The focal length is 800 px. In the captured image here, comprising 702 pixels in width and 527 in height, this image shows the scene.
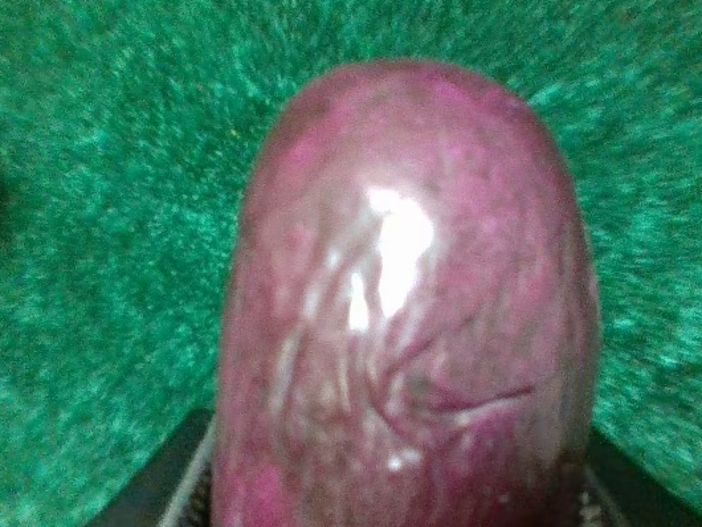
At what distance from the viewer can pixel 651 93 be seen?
15.6 cm

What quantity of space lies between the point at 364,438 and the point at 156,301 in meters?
0.098

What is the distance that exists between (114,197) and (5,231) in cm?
2.3

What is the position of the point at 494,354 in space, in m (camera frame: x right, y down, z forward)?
(0.014, 0.009, 0.077)

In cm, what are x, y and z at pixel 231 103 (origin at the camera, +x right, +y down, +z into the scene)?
(-2.3, -3.1, 15.7)

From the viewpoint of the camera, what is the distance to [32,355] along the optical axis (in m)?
0.167

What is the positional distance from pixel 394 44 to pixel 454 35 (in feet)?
0.038

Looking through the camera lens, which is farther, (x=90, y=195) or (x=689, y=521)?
(x=90, y=195)

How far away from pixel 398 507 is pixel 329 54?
101 mm

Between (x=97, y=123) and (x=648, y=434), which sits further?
(x=97, y=123)

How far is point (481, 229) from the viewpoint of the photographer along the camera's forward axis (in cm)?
7.7

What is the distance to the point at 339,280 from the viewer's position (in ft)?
0.257

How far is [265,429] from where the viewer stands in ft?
0.261

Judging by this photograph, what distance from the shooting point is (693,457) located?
0.319 feet

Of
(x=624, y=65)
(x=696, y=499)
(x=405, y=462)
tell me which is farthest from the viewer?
(x=624, y=65)

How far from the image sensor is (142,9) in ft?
0.507

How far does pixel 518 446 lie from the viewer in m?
0.079

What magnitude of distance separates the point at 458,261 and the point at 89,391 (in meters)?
0.115

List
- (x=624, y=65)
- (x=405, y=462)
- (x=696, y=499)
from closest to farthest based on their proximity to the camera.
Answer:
(x=405, y=462)
(x=696, y=499)
(x=624, y=65)

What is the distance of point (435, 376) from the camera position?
0.248ft

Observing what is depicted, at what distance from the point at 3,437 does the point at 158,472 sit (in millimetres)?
87

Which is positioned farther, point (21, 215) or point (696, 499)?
point (21, 215)

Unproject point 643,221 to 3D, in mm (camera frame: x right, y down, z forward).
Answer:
(58, -8, 160)
